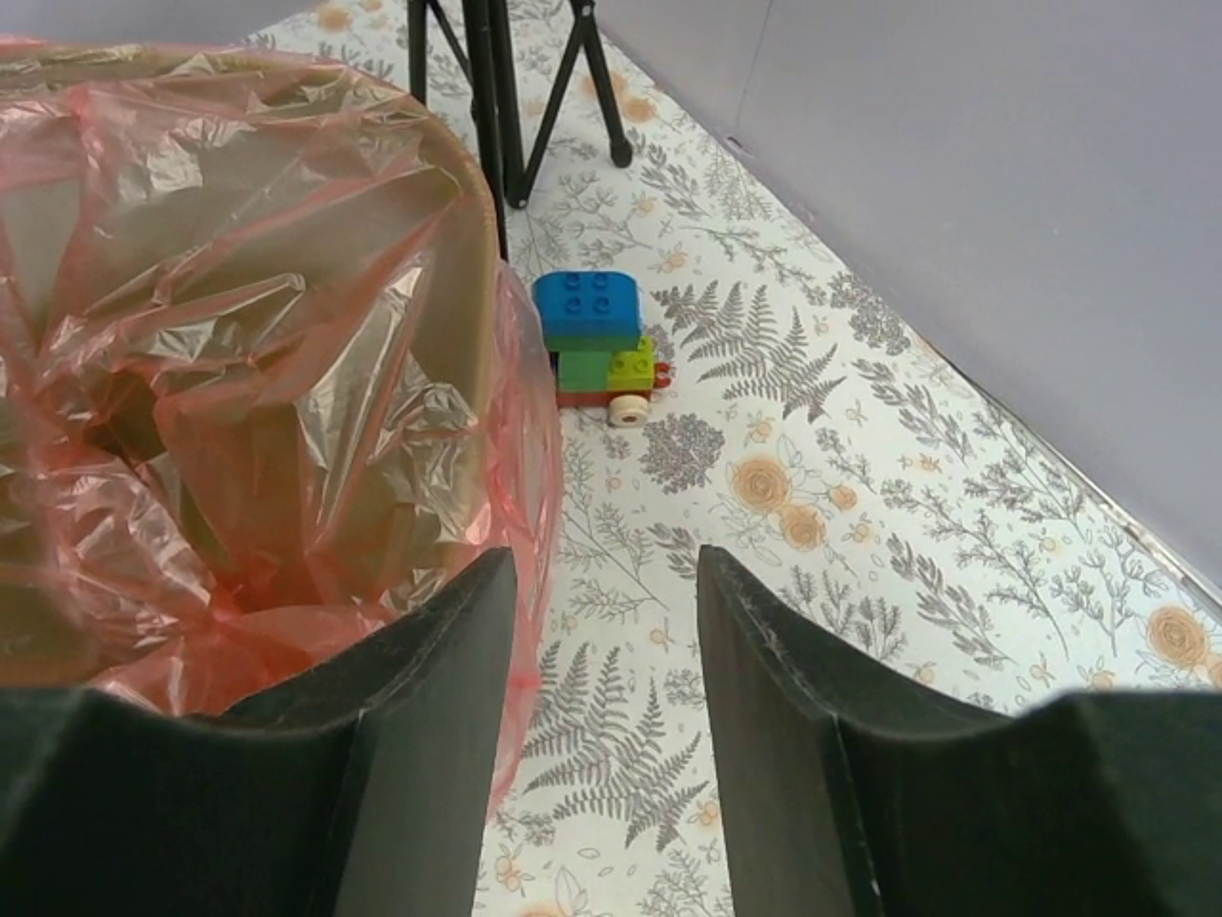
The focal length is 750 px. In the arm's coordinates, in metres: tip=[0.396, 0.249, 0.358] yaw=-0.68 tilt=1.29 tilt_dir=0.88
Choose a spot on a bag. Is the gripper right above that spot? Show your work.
Bag: at (249, 344)
Going straight down, the gripper lands at: (589, 724)
Error right in the image ~ -0.106 m
Error up in the image ~ 0.082 m
Image right, in the arm's axes = (cos(yaw), sin(yaw)) = (cos(-0.68), sin(-0.68)) = (0.778, -0.629)
Image up, in the arm's axes = (-sin(yaw), cos(yaw)) = (0.629, 0.778)
Move = error right * image right + error up * image up = -0.106 * (0.778, -0.629) + 0.082 * (0.629, 0.778) = (-0.031, 0.130) m
Target = tip + move = (0.396, 0.249) + (-0.031, 0.130) = (0.365, 0.379) m
Distance to move = sqrt((-0.031)**2 + 0.130**2) = 0.134 m
Lined up (within 0.02 m)? 0.134 >= 0.02, so no
